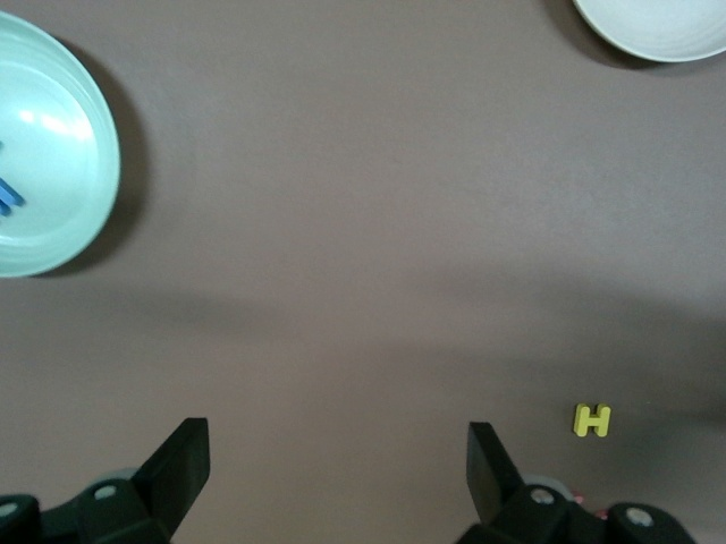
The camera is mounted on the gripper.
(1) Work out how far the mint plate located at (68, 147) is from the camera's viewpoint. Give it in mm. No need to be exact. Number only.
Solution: 352
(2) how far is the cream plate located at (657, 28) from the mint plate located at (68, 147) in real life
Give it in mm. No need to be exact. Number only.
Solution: 488
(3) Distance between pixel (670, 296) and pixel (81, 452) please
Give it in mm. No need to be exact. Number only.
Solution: 573
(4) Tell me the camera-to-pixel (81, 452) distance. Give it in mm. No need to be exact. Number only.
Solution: 411
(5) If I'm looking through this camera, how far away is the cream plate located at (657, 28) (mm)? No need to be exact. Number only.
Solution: 356
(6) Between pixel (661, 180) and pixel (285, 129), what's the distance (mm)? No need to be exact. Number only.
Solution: 332
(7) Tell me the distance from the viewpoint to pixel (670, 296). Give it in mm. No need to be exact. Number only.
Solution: 407
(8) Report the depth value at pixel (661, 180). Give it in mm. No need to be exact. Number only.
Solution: 386
